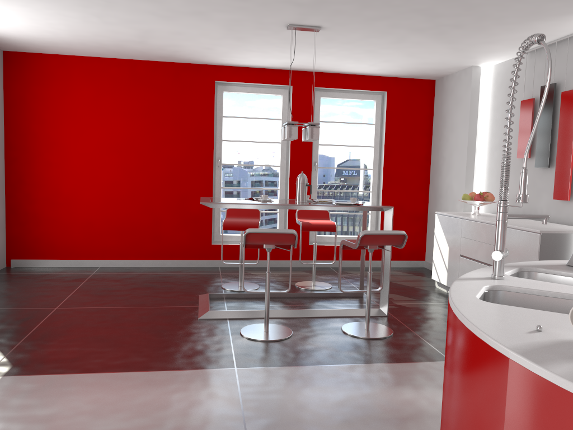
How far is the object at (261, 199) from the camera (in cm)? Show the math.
Edges: (252, 199), (274, 199)
Physical size ≈ 21.2 cm
Size in pixels = 274 − 252 = 22 px
Focal length ≈ 500 px
Distance = focal length × physical size / size in pixels = 500 × 21.2 / 22 = 481.8 cm
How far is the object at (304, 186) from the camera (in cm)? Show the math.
Edges: (303, 171), (301, 204)
Physical size ≈ 30.5 cm
Size in pixels = √((303 − 301)² + (204 − 171)²) = 33 px
Distance = focal length × physical size / size in pixels = 500 × 30.5 / 33 = 462.1 cm
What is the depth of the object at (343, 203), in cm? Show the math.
Edges: (332, 203), (358, 203)
Physical size ≈ 22.8 cm
Size in pixels = 358 − 332 = 26 px
Distance = focal length × physical size / size in pixels = 500 × 22.8 / 26 = 438.5 cm
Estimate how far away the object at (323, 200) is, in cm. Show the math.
Edges: (312, 200), (334, 200)
Physical size ≈ 22.5 cm
Size in pixels = 334 − 312 = 22 px
Distance = focal length × physical size / size in pixels = 500 × 22.5 / 22 = 511.4 cm
